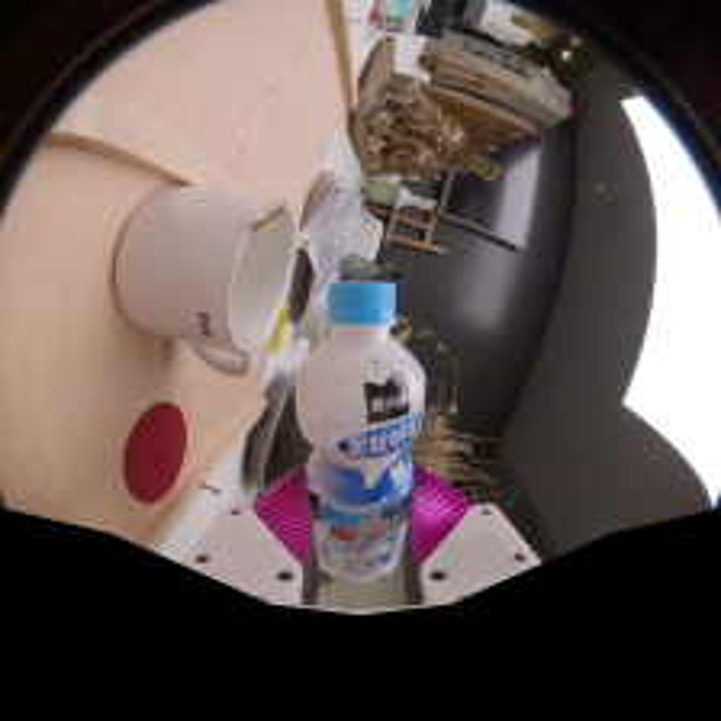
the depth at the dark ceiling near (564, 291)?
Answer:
About 224.7cm.
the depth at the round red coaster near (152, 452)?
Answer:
About 16.4cm.
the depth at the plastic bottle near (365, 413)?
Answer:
About 9.2cm.
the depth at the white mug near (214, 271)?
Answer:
About 9.5cm.
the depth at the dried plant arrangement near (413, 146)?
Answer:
About 51.1cm.
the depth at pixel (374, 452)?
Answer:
About 9.6cm.
